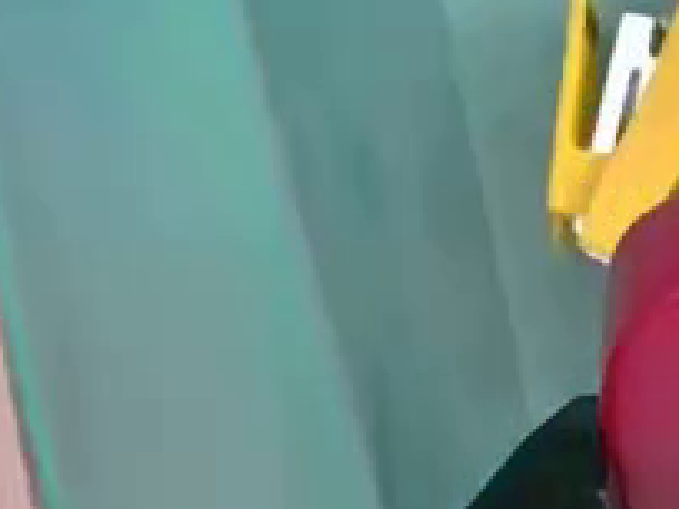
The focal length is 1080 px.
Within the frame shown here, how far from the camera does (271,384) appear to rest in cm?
18.8

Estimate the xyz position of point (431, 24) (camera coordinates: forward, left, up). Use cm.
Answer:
(18.2, -1.6, 3.8)

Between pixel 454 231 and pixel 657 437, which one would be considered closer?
pixel 657 437

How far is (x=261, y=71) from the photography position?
0.192 m

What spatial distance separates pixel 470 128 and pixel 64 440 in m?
0.089

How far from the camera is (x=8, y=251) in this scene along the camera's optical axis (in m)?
0.208

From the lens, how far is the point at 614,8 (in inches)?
6.70

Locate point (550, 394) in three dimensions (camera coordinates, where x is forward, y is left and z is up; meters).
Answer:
(0.170, -0.034, -0.022)

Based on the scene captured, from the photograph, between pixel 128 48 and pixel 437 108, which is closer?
pixel 437 108

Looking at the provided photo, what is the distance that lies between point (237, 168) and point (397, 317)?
38 millimetres

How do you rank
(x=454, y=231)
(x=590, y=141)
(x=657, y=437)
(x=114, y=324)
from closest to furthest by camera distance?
(x=657, y=437) < (x=590, y=141) < (x=454, y=231) < (x=114, y=324)

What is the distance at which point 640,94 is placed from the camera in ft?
0.498

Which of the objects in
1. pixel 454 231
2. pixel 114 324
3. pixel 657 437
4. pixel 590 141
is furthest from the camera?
pixel 114 324

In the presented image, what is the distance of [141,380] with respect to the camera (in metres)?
0.197

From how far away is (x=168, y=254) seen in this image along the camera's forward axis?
19.7 cm

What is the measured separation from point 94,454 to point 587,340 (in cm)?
8.8

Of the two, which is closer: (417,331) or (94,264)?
(417,331)

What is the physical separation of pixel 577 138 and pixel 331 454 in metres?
0.067

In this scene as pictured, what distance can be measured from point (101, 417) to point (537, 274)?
8.0cm

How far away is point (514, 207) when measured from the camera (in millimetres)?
174

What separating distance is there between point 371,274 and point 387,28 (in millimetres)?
41

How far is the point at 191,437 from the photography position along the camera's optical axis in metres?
0.193

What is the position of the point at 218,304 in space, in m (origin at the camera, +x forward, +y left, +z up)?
(0.192, 0.019, -0.008)
